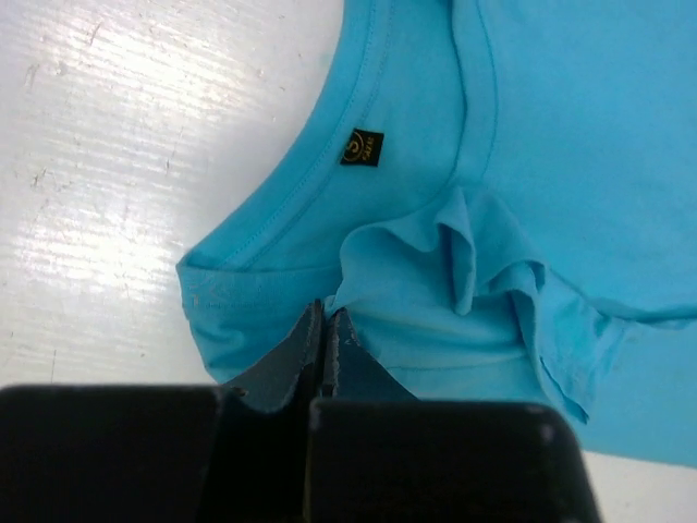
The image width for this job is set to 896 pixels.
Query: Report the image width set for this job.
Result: The image width is set to 896 pixels.
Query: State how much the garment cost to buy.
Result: Can't tell from the photo.
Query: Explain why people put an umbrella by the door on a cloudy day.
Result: They keep it handy so they remember to take it in case it rains.
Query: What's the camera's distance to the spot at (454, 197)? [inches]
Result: 8.1 inches.
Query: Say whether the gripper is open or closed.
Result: It looks closed.
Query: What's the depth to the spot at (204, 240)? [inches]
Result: 7.5 inches.
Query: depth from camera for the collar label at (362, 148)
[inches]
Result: 7.5 inches.
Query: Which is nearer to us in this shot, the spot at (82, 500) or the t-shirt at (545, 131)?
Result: The spot at (82, 500).
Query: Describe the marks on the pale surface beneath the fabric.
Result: The pale surface has small dark scratches and scuffs scattered across it.
